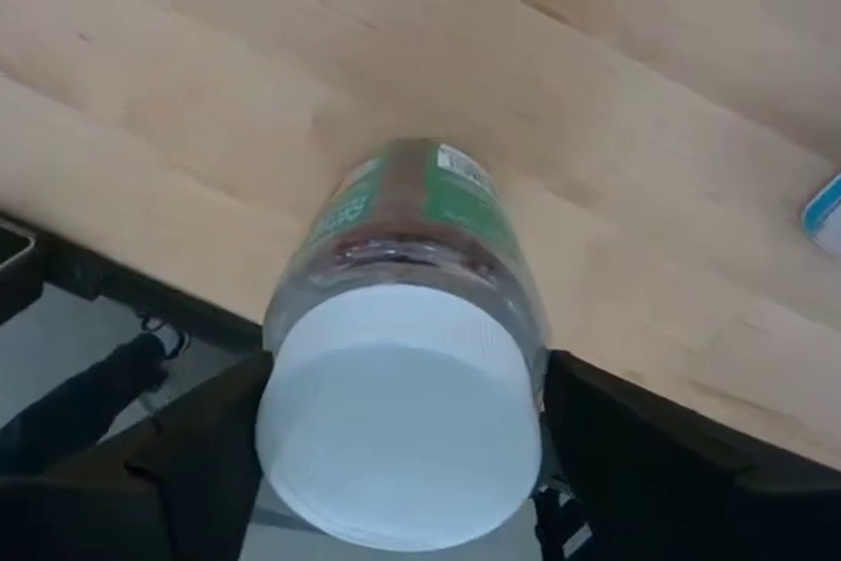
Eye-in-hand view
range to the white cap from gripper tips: 0.03 m
